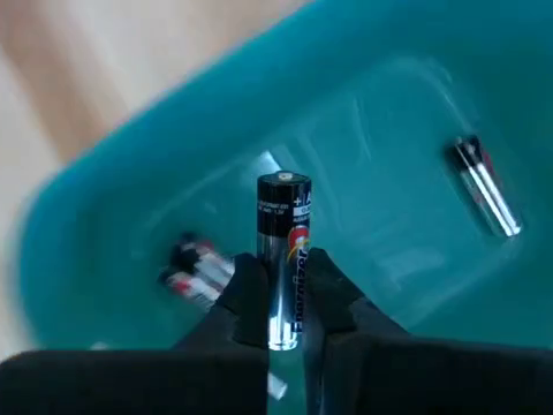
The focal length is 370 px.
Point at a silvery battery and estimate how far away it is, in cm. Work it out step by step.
Location: (483, 188)
Endpoints: (461, 139), (508, 236)
Apparent size = √((508 − 461)² + (236 − 139)²) = 108 px
True size ≈ 5.2 cm
Distance from the camera = focal length × true size ÷ apparent size = 370 × 5.2 ÷ 108 = 17.8 cm
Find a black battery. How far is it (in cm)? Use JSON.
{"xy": [283, 213], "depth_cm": 9.0}
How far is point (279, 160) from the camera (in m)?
0.182
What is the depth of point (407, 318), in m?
0.179
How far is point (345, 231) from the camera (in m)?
0.181
